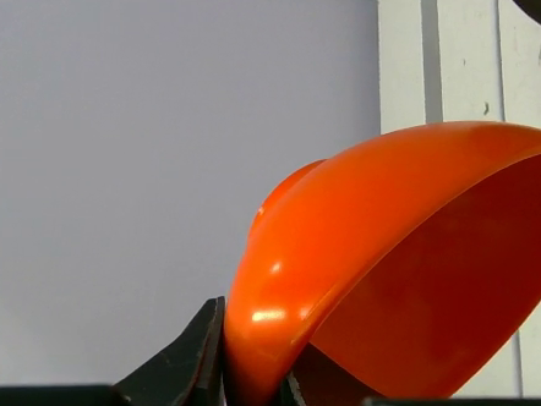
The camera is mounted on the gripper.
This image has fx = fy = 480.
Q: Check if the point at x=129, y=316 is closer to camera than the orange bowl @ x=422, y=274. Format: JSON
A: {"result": false}
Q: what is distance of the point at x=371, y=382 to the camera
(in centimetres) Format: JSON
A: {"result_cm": 17}
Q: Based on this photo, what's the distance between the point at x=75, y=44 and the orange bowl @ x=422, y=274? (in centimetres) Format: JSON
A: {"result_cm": 62}
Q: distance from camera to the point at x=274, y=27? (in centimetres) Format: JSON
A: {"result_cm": 71}
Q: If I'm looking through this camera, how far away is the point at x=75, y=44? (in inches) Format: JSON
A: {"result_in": 26}
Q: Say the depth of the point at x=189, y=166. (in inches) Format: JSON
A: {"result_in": 25}
